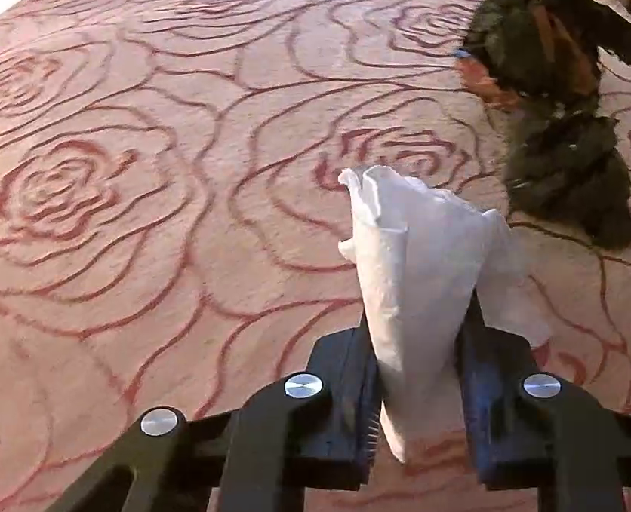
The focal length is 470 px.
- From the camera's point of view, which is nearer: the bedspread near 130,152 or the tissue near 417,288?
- the tissue
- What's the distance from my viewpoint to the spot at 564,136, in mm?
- ~140 mm
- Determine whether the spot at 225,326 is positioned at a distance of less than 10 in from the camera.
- yep
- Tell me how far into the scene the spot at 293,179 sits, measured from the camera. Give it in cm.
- ~18.1 cm
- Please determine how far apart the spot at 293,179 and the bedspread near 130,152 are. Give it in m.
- ~0.074 m
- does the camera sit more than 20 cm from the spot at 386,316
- nope
